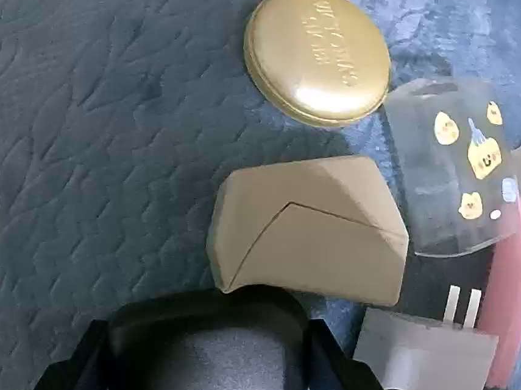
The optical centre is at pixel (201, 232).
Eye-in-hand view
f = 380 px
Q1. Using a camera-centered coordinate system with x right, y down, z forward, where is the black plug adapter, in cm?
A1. [0.0, 3.5, 10.0]

